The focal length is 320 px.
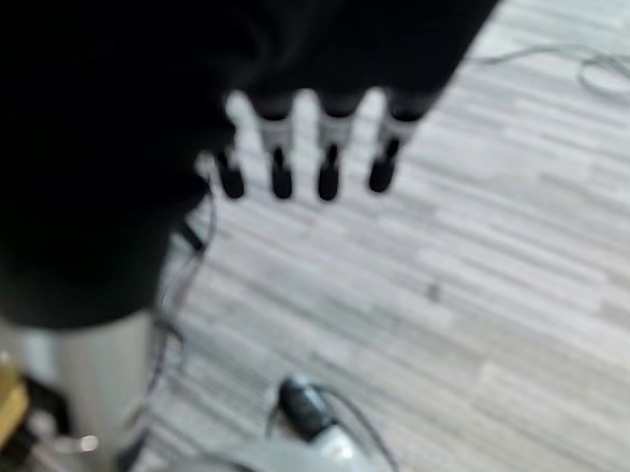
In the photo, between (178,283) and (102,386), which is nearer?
(102,386)

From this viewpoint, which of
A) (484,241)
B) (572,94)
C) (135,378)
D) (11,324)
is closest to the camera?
(11,324)

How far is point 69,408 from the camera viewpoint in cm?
6.7

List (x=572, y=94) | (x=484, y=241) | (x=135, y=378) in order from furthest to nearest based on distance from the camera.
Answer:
(x=572, y=94)
(x=484, y=241)
(x=135, y=378)

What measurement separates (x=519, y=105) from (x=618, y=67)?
27.4cm

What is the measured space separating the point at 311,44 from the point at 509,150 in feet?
2.38

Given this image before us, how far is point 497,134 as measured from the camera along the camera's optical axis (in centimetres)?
67.8

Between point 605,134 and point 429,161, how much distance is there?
360 mm

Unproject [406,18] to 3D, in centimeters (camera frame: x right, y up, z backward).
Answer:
(1.8, 4.2, -6.4)

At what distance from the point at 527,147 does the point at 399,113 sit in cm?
71.2

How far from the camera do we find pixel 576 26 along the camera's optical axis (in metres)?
0.81

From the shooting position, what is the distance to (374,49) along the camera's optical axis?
69 millimetres

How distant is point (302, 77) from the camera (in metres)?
0.07

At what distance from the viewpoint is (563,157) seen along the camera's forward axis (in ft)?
2.10

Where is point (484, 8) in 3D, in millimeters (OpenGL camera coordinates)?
(34, 46, -66)

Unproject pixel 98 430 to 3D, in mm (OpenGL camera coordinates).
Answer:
(-49, -44, -74)

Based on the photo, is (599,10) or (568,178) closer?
(568,178)

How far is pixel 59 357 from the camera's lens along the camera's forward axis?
0.06 m

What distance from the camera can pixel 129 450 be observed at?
8.5cm

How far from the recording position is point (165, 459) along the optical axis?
46.8cm

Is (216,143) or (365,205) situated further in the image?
(365,205)

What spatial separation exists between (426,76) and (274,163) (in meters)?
0.06

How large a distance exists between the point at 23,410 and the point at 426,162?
76.5cm
